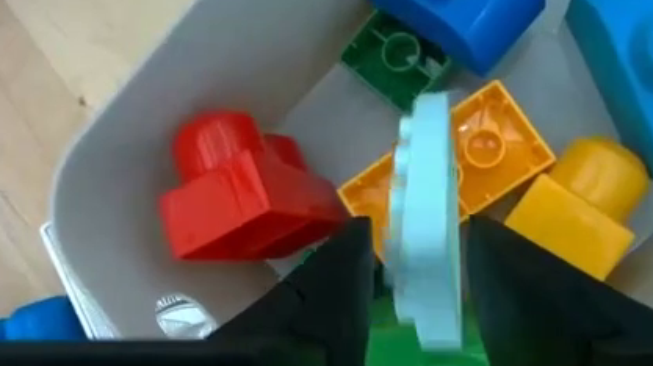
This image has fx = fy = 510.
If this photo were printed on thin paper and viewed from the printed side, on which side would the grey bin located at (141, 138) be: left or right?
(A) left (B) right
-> (A)
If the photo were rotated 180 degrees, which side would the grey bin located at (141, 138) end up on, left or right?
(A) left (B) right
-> (B)
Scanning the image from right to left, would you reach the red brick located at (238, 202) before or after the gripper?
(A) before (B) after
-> (B)
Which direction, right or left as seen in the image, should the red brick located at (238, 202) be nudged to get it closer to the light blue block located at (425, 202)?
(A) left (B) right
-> (B)
